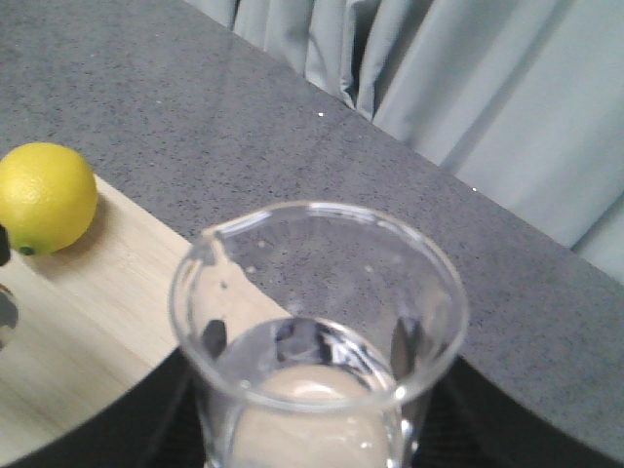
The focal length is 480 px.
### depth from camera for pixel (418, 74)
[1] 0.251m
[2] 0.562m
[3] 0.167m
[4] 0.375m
[2]

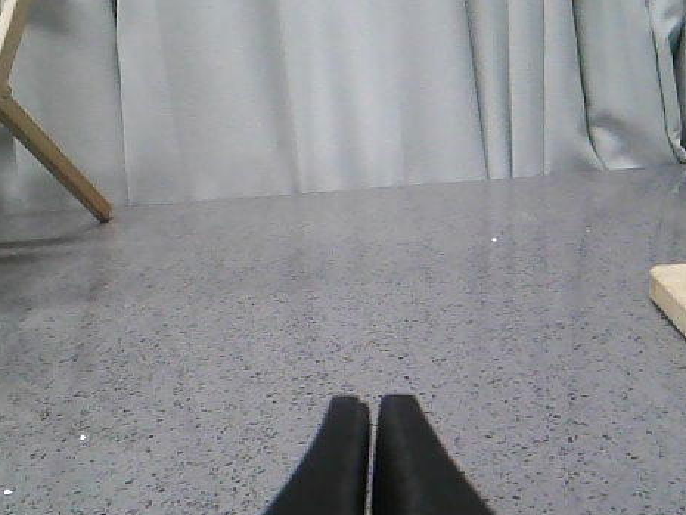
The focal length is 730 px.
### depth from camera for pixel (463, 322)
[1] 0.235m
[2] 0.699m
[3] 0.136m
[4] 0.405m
[4]

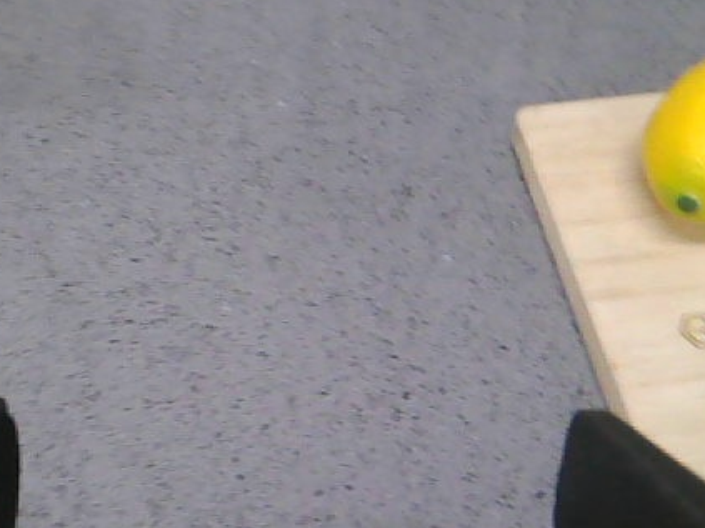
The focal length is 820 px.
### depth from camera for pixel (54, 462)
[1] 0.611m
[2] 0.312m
[2]

